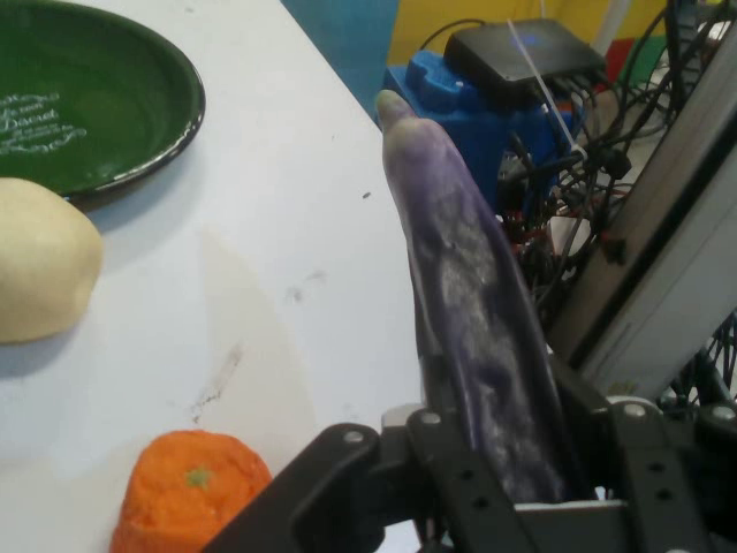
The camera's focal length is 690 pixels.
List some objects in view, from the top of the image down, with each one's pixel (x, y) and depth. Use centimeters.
black router box: [488, 55], 103.3 cm
green plate: [93, 101], 47.3 cm
blue plastic container: [480, 130], 106.4 cm
beige round object: [51, 254], 30.6 cm

